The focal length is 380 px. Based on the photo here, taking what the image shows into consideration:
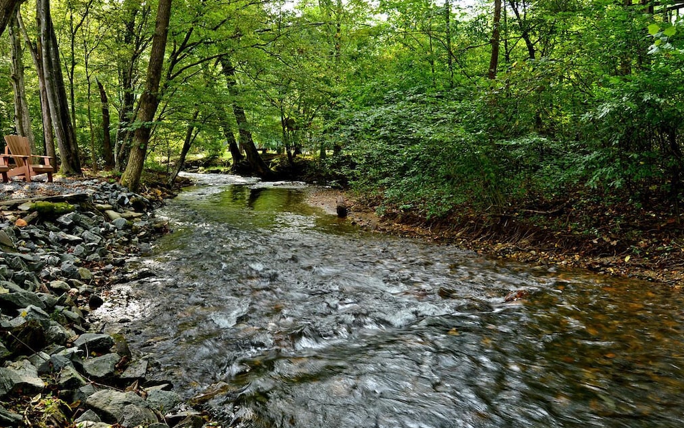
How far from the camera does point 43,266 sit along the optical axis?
4.94 metres

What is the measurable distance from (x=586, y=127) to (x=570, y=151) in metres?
0.49

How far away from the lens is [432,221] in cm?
928

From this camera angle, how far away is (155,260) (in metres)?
6.66

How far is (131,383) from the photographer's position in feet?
10.0

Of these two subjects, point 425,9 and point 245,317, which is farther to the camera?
point 425,9

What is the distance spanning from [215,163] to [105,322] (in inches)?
1129

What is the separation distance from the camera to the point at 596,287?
209 inches

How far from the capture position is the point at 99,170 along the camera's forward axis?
1655 centimetres

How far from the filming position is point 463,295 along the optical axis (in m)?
5.27

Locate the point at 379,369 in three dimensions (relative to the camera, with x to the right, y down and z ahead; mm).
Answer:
(330, 1377, 3455)

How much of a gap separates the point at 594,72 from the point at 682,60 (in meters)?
1.94

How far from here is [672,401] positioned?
9.76 ft

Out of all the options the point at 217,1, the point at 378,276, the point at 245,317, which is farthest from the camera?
the point at 217,1

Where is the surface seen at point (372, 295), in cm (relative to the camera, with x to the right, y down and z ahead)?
(42, 111, 530)

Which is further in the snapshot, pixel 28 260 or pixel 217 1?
pixel 217 1

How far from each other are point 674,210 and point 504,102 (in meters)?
3.20

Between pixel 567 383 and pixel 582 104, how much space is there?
558 centimetres

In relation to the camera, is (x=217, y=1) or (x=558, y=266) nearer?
(x=558, y=266)

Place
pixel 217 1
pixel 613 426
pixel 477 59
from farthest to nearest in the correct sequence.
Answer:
1. pixel 477 59
2. pixel 217 1
3. pixel 613 426

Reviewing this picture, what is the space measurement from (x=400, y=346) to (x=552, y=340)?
1535 mm

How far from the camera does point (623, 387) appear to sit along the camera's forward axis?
10.3 feet

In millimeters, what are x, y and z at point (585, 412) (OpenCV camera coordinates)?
(1761, 1439, 2871)
